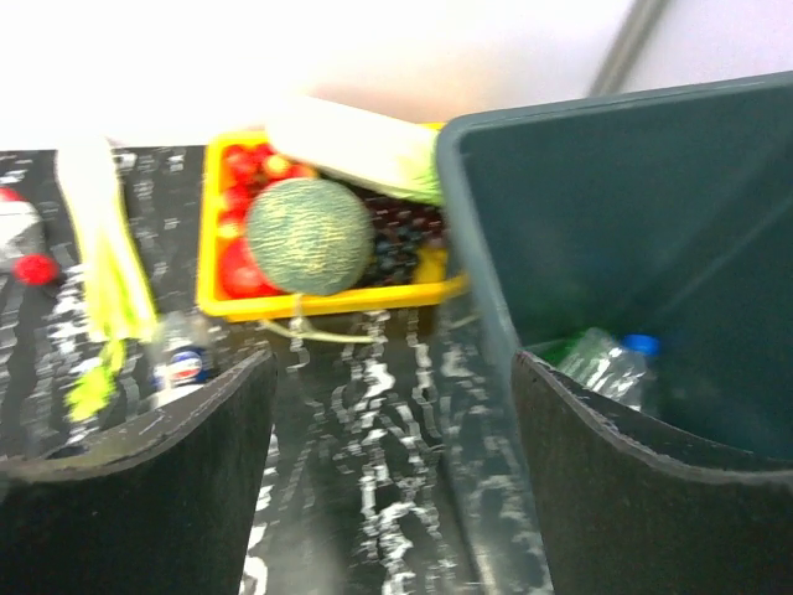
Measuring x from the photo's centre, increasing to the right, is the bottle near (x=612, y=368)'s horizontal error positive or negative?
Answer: positive
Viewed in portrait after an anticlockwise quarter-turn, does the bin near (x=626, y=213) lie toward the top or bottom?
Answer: top
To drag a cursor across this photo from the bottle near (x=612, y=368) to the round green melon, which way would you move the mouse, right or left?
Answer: left
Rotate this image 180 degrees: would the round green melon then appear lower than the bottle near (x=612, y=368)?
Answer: yes
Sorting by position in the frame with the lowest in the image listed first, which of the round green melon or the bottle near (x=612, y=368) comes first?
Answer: the bottle
